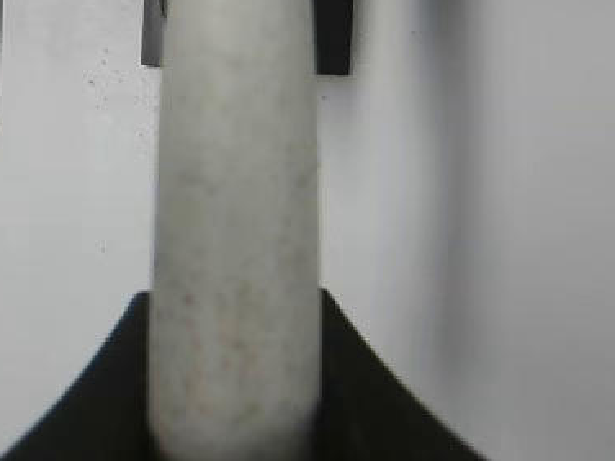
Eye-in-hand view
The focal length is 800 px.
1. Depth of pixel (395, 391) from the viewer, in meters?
0.090m.
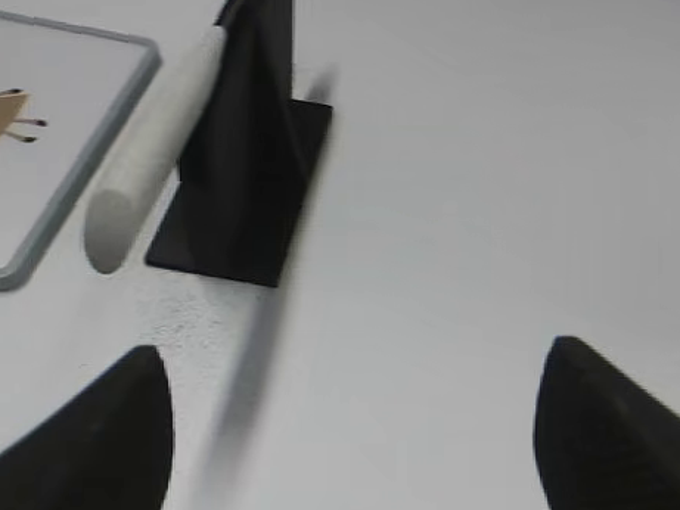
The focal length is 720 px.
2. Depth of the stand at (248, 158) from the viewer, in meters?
0.406m.
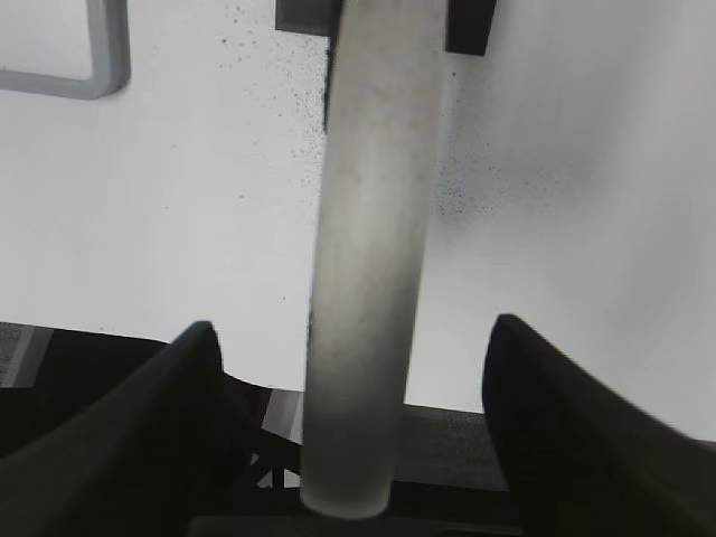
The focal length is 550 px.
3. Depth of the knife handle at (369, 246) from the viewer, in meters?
0.087m.
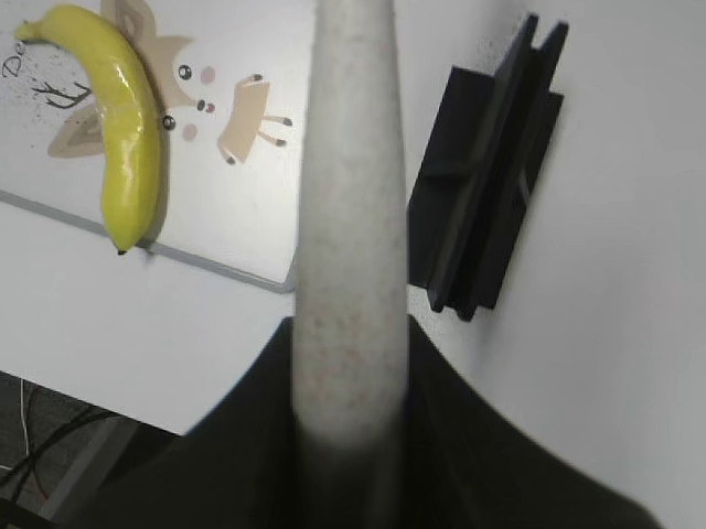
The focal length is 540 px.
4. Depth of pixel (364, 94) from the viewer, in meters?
0.081m.
